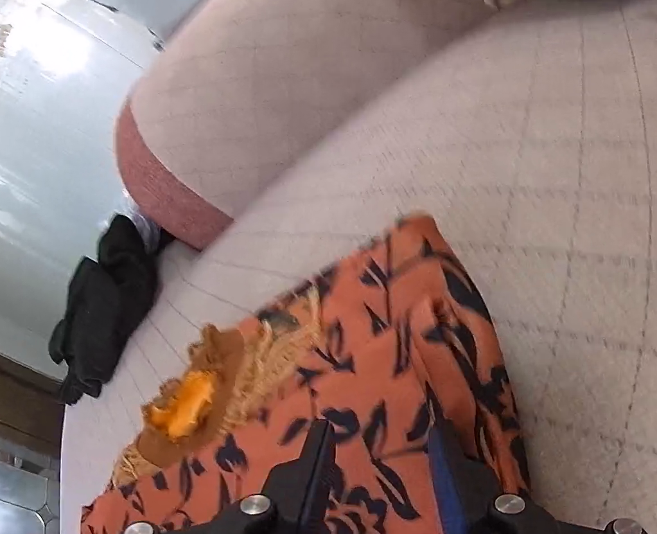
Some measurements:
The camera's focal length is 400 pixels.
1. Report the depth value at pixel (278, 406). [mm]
The camera is 179 millimeters from pixel (278, 406).
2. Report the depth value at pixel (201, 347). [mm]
The camera is 290 millimeters from pixel (201, 347).
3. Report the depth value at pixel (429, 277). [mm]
The camera is 147 millimeters from pixel (429, 277).
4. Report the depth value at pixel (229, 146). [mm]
The camera is 413 millimeters from pixel (229, 146).
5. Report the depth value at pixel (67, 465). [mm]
The camera is 533 millimeters from pixel (67, 465).
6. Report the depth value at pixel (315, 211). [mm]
The camera is 305 millimeters from pixel (315, 211).
